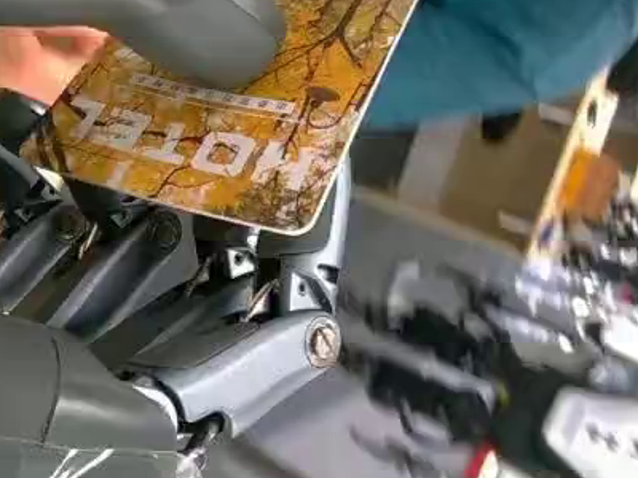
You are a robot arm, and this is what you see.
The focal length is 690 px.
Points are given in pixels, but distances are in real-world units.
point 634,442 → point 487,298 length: 0.58 m
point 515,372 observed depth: 2.00 m
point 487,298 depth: 2.18 m
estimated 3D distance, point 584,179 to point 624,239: 1.85 m
